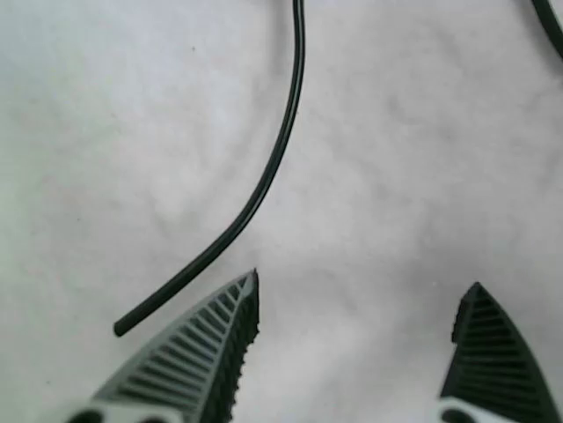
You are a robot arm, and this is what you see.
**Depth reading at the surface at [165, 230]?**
0.152 meters, roughly.

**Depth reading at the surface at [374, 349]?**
0.149 meters, roughly.

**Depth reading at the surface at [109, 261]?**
0.155 meters, roughly.

